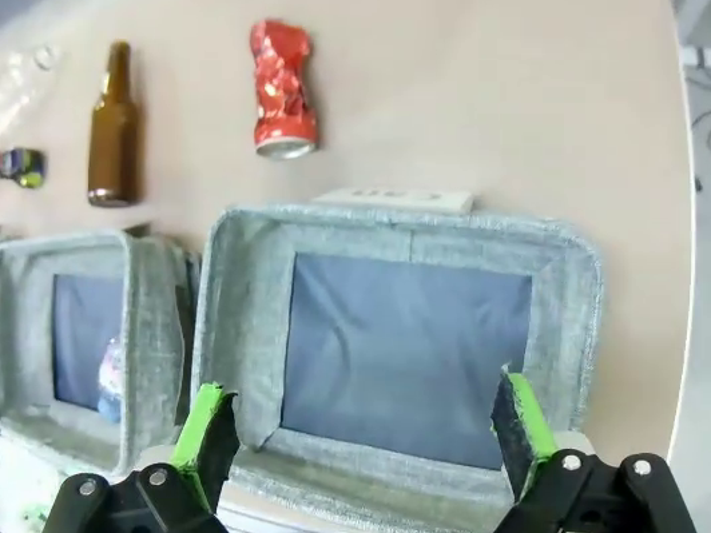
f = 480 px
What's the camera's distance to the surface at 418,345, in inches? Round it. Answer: Close to 15 in.
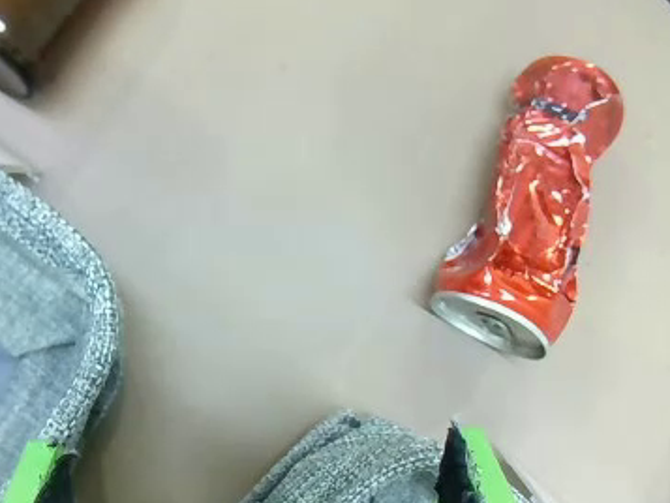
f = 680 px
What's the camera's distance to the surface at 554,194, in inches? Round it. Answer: Close to 10 in.
